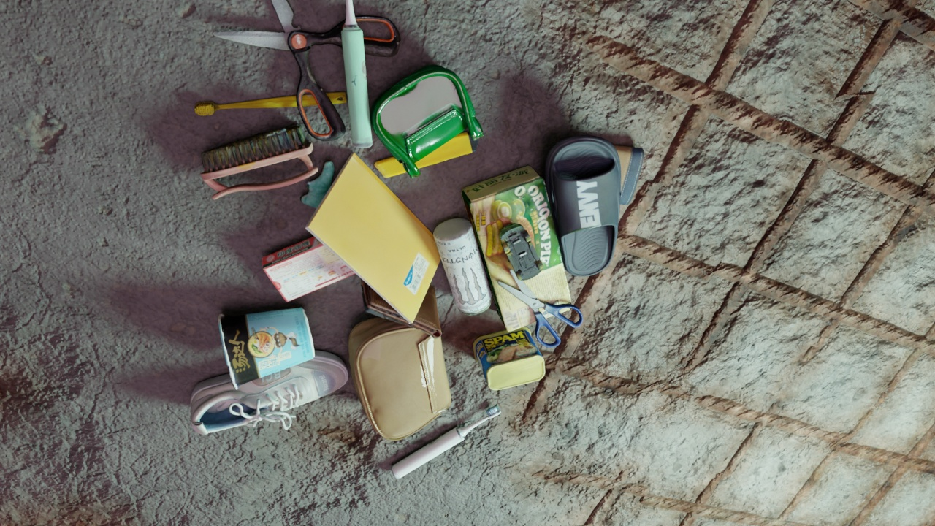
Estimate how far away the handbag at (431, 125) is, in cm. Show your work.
Edge pixels: (376, 167), (479, 123)
Physical size parallel to the image plane ≈ 14.8 cm
Size in the image = √((479 − 376)² + (167 − 123)²) = 112 px
Focal length ≈ 670 px
Distance = focal length × physical size / size in the image = 670 × 14.8 / 112 = 88.5 cm
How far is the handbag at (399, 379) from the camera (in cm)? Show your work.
Edge pixels: (393, 322), (393, 441)
Physical size parallel to the image plane ≈ 18.7 cm
Size in the image = 441 − 322 = 119 px
Distance = focal length × physical size / size in the image = 670 × 18.7 / 119 = 105.3 cm
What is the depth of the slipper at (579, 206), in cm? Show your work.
Edge pixels: (583, 136), (583, 276)
Physical size parallel to the image plane ≈ 20.5 cm
Size in the image = 276 − 136 = 140 px
Distance = focal length × physical size / size in the image = 670 × 20.5 / 140 = 98.1 cm
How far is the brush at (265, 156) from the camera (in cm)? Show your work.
Edge pixels: (200, 176), (313, 150)
Physical size parallel to the image plane ≈ 15.0 cm
Size in the image = √((313 − 200)² + (176 − 150)²) = 116 px
Distance = focal length × physical size / size in the image = 670 × 15.0 / 116 = 86.6 cm
